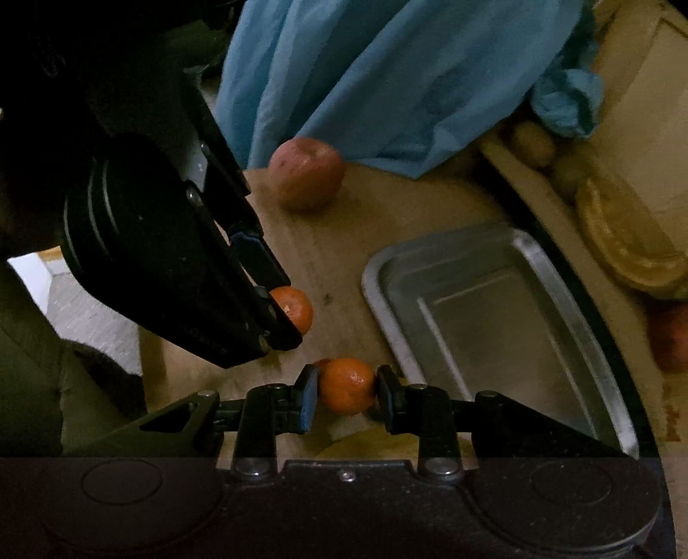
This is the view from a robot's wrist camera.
Tell me the distance between the camera and point column 278, row 39. Report lengths in mm. Return JSON.
Answer:
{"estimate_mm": 244}
How far off is point column 428, row 59 from point column 204, row 418 in mm? Return JSON.
Answer:
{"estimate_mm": 332}
More than 50 mm between the camera and point column 389, row 406? Return JSON.
Answer:
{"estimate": true}
